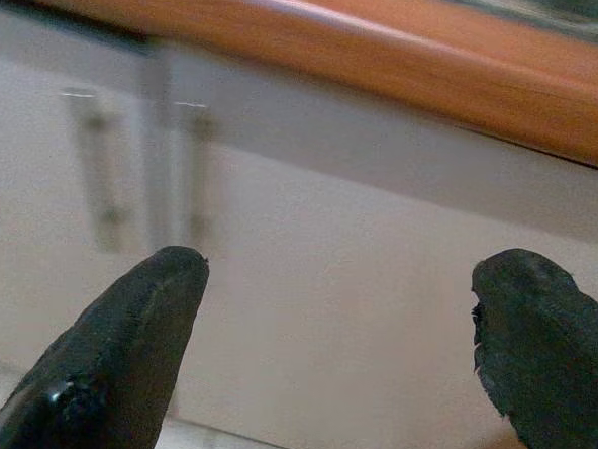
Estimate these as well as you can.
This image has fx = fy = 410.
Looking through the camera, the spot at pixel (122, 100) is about 252 mm away.
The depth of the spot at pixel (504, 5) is 226 mm.
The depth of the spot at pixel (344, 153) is 245 mm.
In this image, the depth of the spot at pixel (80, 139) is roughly 281 mm.
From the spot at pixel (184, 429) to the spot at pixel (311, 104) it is 711 mm.
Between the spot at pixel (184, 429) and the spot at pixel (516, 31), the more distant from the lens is the spot at pixel (184, 429).
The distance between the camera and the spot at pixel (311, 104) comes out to 226 mm.
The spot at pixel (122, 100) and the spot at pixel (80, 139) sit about 53 mm from each other.
